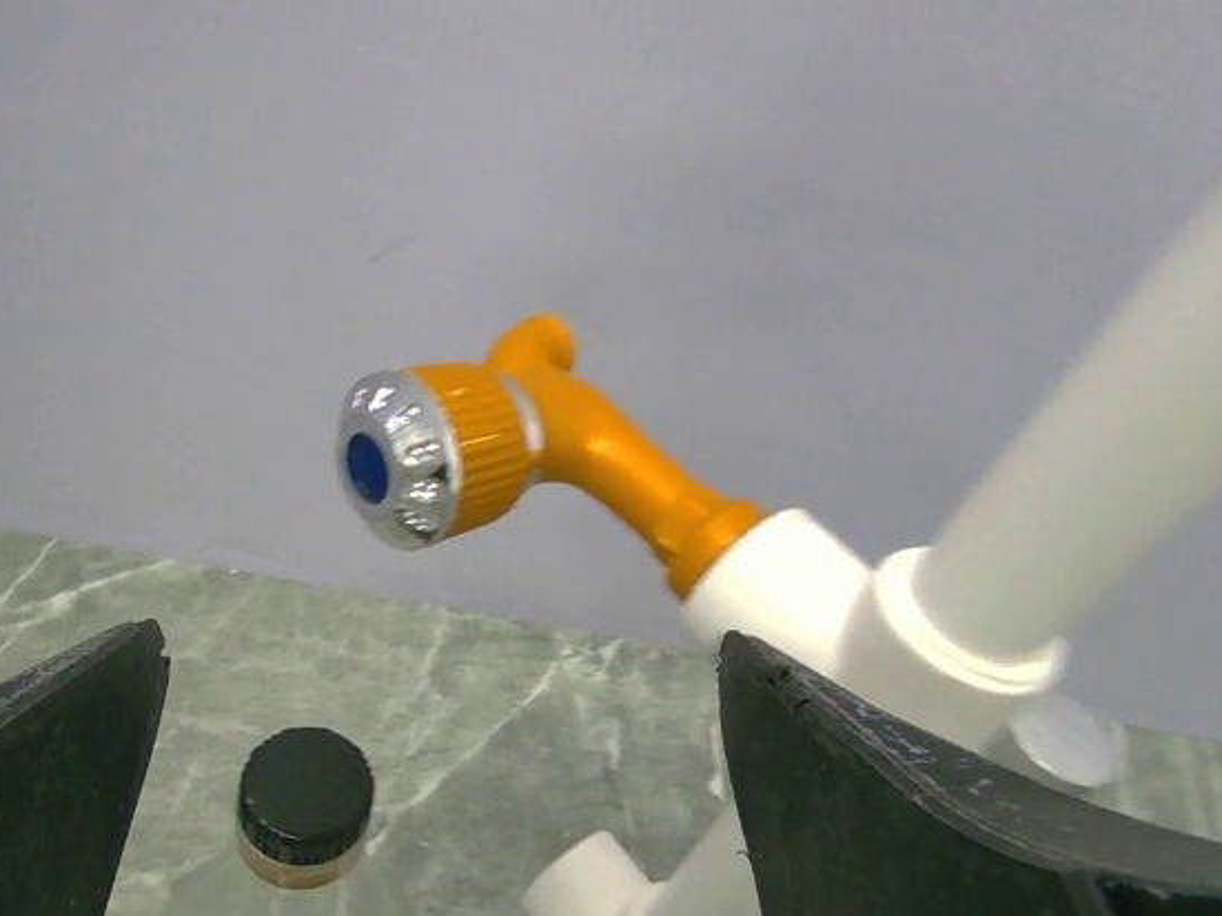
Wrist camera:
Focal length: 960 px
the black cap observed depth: 20.1 cm
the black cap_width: 2.8 cm
